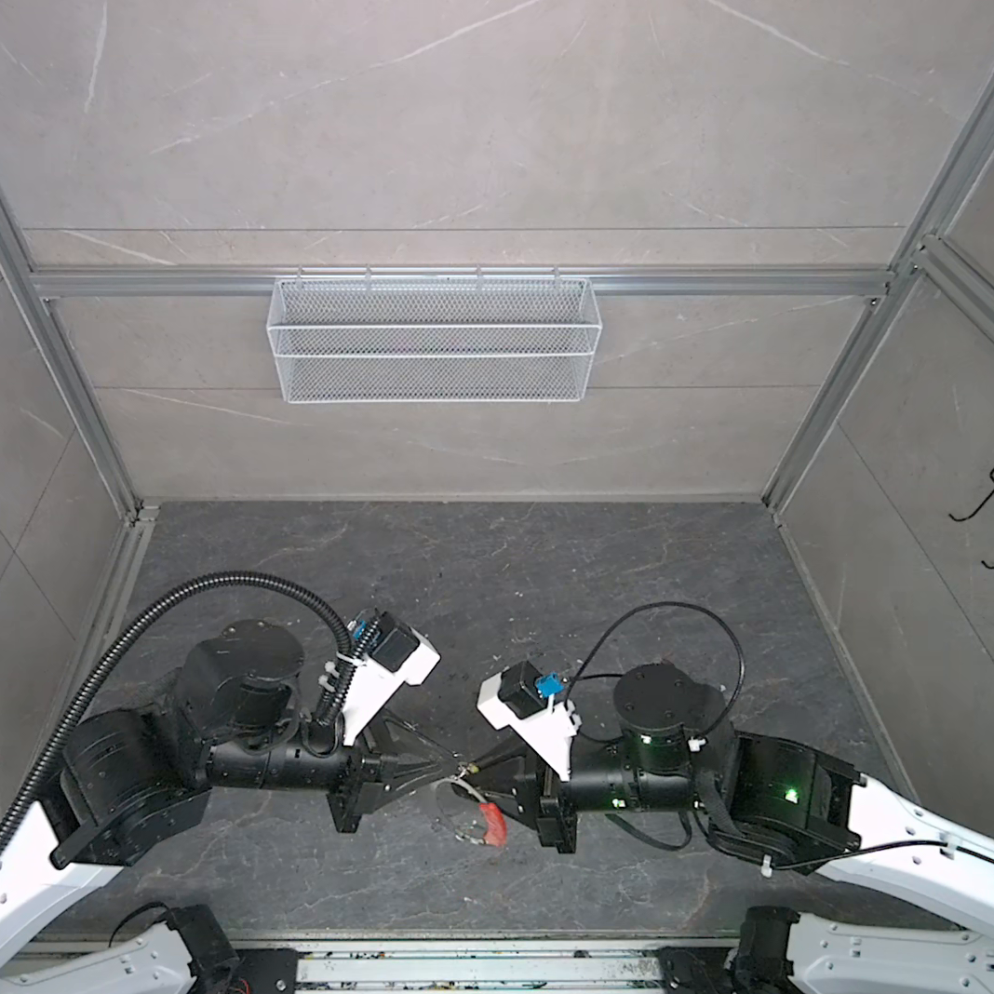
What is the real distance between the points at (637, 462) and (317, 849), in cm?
82.8
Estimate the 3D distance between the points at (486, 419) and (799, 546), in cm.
62.1
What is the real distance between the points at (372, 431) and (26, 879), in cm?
88.2
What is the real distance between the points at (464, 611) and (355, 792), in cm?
63.5
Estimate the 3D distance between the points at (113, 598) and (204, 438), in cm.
31.0
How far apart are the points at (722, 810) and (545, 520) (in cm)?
77.2
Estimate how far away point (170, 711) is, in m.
0.439
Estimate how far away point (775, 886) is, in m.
0.822
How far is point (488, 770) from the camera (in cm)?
55.9
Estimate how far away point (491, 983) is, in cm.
76.4
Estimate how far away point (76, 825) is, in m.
0.391
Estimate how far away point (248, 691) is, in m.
0.416
